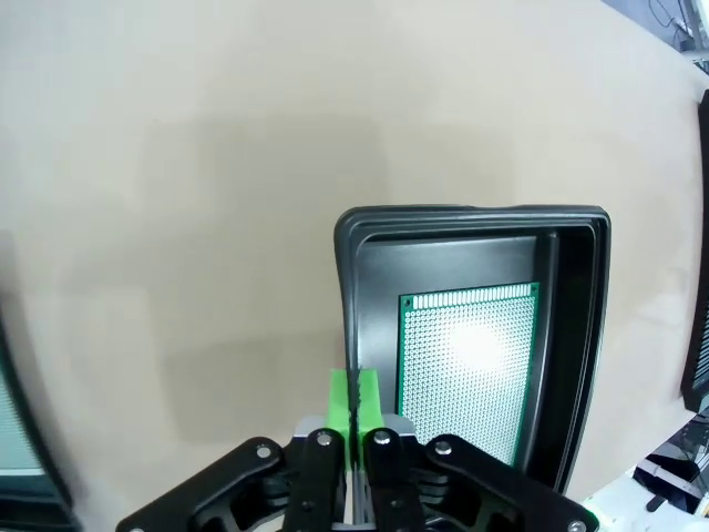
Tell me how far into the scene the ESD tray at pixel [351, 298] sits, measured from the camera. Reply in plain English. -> In camera coordinates, the ESD tray at pixel [351, 298] has a depth of 13 cm.
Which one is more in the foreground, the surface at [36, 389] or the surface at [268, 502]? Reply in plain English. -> Of the surface at [36, 389] and the surface at [268, 502], nearest the camera position is the surface at [268, 502].
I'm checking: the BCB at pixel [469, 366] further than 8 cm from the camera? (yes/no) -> Yes
